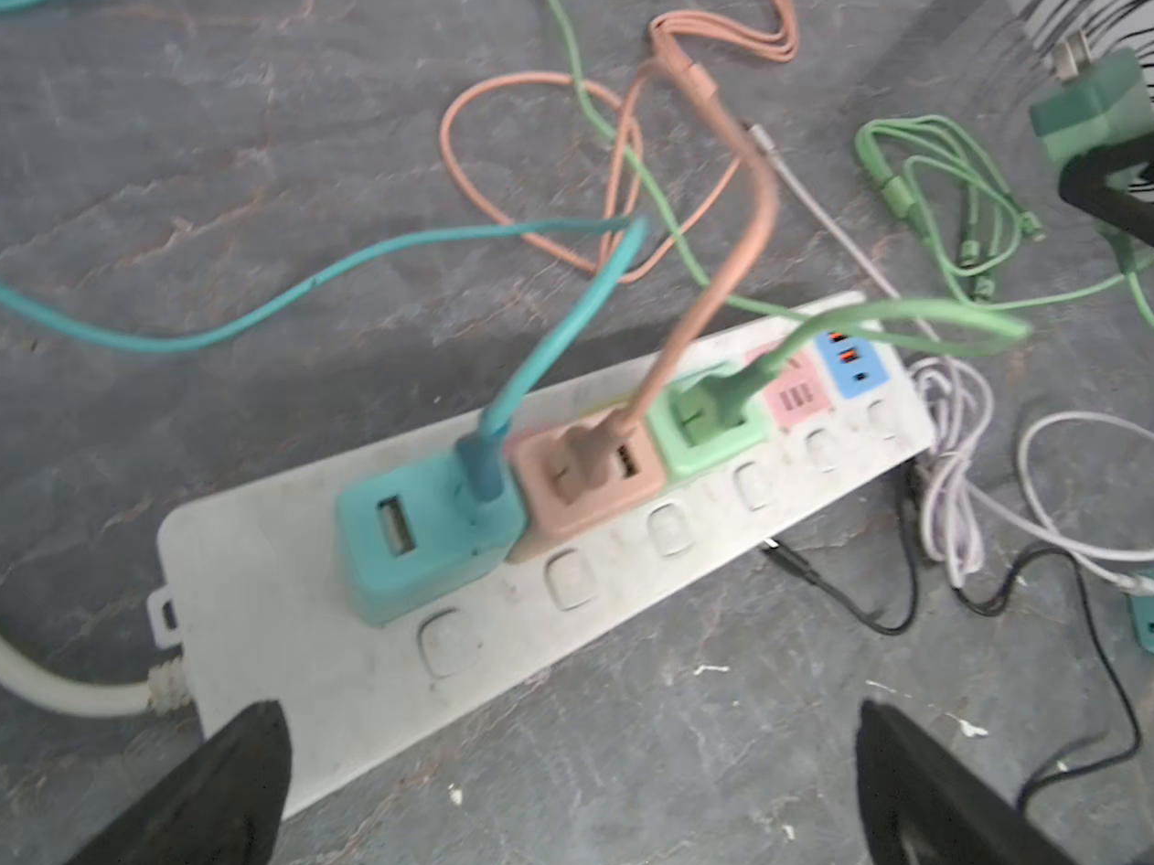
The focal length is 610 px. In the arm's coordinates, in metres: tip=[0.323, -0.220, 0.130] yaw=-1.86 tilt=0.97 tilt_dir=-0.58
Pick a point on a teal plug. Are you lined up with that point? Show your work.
Teal plug: at (415, 543)
Going straight down, the gripper lands at: (450, 707)
Gap right in the picture ≈ -0.020 m
Gap up in the picture ≈ 0.032 m
Picture right, in the arm's axes = (cos(yaw), sin(yaw)) = (cos(-1.86), sin(-1.86)) = (-0.285, -0.958)
Picture up, in the arm's axes = (-sin(yaw), cos(yaw)) = (0.958, -0.285)
Move = gap right * picture right + gap up * picture up = -0.020 * (-0.285, -0.958) + 0.032 * (0.958, -0.285) = (0.036, 0.010) m
Goal = tip + move = (0.323, -0.220) + (0.036, 0.010) = (0.359, -0.210) m
Distance to move = sqrt(0.036^2 + 0.010^2) = 0.037 m
Lined up (within 0.02 m)? 0.037 >= 0.02, so no
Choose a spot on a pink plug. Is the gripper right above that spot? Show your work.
Pink plug: at (586, 480)
Going straight down, the gripper lands at: (450, 707)
Gap right in the picture ≈ 0.014 m
Gap up in the picture ≈ 0.045 m
Picture right, in the arm's axes = (cos(yaw), sin(yaw)) = (cos(-1.86), sin(-1.86)) = (-0.285, -0.958)
Picture up, in the arm's axes = (-sin(yaw), cos(yaw)) = (0.958, -0.285)
Move = gap right * picture right + gap up * picture up = 0.014 * (-0.285, -0.958) + 0.045 * (0.958, -0.285) = (0.039, -0.026) m
Goal = tip + move = (0.323, -0.220) + (0.039, -0.026) = (0.362, -0.246) m
Distance to move = sqrt(0.039^2 + (-0.026)^2) = 0.047 m
Lined up (within 0.02 m)? 0.047 >= 0.02, so no
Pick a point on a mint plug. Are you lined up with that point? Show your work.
Mint plug: at (709, 417)
Going straight down, the gripper lands at: (450, 707)
Gap right in the picture ≈ 0.052 m
Gap up in the picture ≈ 0.066 m
Picture right, in the arm's axes = (cos(yaw), sin(yaw)) = (cos(-1.86), sin(-1.86)) = (-0.285, -0.958)
Picture up, in the arm's axes = (-sin(yaw), cos(yaw)) = (0.958, -0.285)
Move = gap right * picture right + gap up * picture up = 0.052 * (-0.285, -0.958) + 0.066 * (0.958, -0.285) = (0.048, -0.069) m
Goal = tip + move = (0.323, -0.220) + (0.048, -0.069) = (0.371, -0.289) m
Distance to move = sqrt(0.048^2 + (-0.069)^2) = 0.084 m
Lined up (within 0.02 m)? 0.084 >= 0.02, so no
